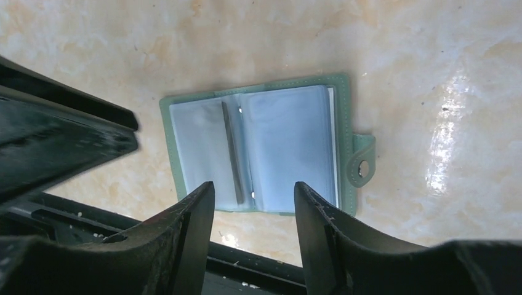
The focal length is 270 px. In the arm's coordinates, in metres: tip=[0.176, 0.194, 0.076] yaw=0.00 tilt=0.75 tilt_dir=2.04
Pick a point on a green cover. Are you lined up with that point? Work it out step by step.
Green cover: at (354, 144)
Where the gripper would land if it went straight down: (283, 163)
Gap right in the picture ≈ 0.048 m
Gap up in the picture ≈ 0.016 m
Picture right, in the arm's axes = (cos(yaw), sin(yaw)) = (cos(0.00), sin(0.00)) = (1.000, 0.000)
Picture up, in the arm's axes = (-sin(yaw), cos(yaw)) = (0.000, 1.000)
Move = gap right · picture right + gap up · picture up = 0.048 · (1.000, 0.000) + 0.016 · (0.000, 1.000) = (0.048, 0.016) m
Target = tip + move = (0.176, 0.194) + (0.048, 0.016) = (0.224, 0.210) m
Distance to move = √(0.048² + 0.016²) = 0.051 m
Lined up (within 0.02 m)? 0.051 ≥ 0.02, so no
